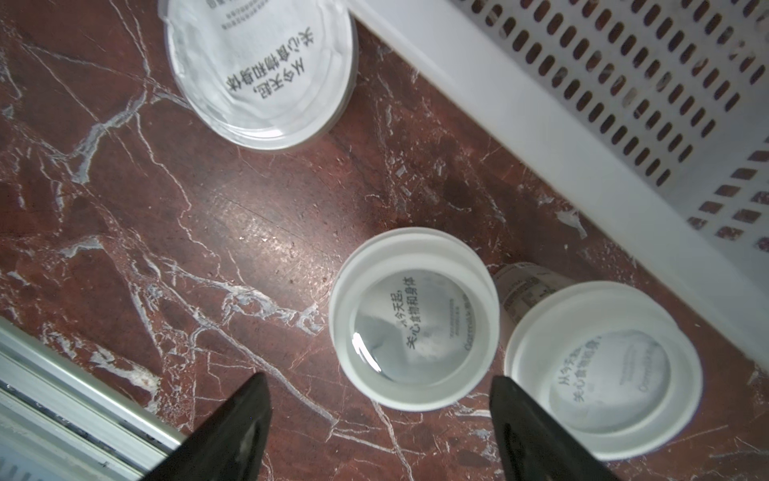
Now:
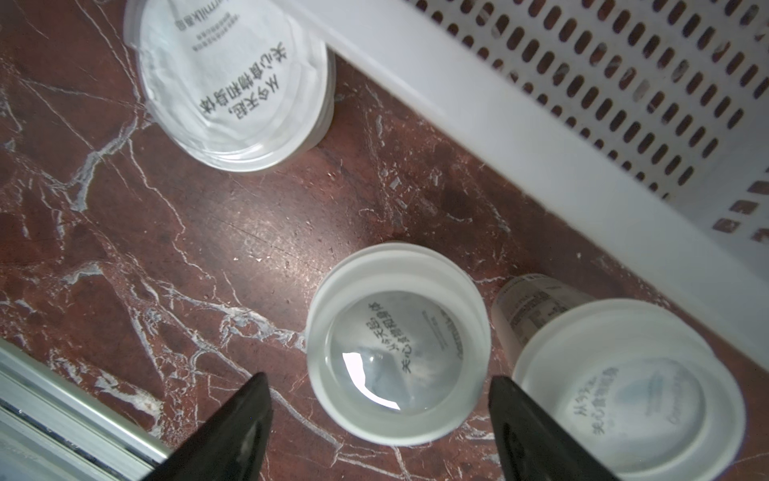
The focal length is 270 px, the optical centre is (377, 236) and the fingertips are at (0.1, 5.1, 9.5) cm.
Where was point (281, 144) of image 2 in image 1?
[304, 125]
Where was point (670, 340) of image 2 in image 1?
[644, 316]
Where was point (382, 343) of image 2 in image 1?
[393, 314]
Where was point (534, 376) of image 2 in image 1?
[525, 351]
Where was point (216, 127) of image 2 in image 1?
[240, 105]
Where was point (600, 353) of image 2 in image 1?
[584, 328]
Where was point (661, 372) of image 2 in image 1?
[635, 345]
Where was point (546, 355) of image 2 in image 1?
[536, 331]
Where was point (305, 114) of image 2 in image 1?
[329, 98]
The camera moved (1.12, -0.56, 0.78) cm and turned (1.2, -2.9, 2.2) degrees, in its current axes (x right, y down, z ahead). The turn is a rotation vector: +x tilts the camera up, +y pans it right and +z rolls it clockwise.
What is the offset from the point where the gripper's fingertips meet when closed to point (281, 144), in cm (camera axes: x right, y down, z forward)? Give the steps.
In image 1: (304, 125)
Lens distortion: small
With the camera's turn undone = (304, 125) rotated by (-1.2, 2.9, -2.2) degrees = (315, 135)
Parallax in x = 315 - 281 = 34 px
Pixels from centre = 315 - 377 = -62 px
Depth = (focal length * move right - pixels from centre * move ahead) / parallax = (270 * 1.12 - (-62) * 0.78) / 34 = (302.4 - (-48.36)) / 34 = 350.76 / 34 = 10.3 cm
Right of the camera ≈ -3.7 cm
Down from the camera ≈ -3.2 cm
Offset = (right, down, depth) - fingertips = (-3.7, -3.2, 10.3) - (0.1, 5.1, 9.5) = (-3.8, -8.3, 0.8) cm
Between the fingers? no
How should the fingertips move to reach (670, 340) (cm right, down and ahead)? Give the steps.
In image 1: (644, 316)
Lens distortion: small
With the camera's turn undone = (644, 316) rotated by (-1.2, 2.9, -2.2) degrees = (678, 316)
Parallax in y = 316 - 340 = -24 px
Pixels from centre = 316 - 236 = 80 px
Depth = (focal length * move down - pixels from centre * move ahead) / parallax = (270 * (-0.56) - 80 * 0.78) / (-24) = (-151.2 - 62.4) / (-24) = -213.6 / (-24) = 8.9 cm
Right of the camera ≈ 9.7 cm
Down from the camera ≈ 3.2 cm
Offset = (right, down, depth) - fingertips = (9.7, 3.2, 8.9) - (0.1, 5.1, 9.5) = (9.6, -1.9, -0.6) cm
Between the fingers? no
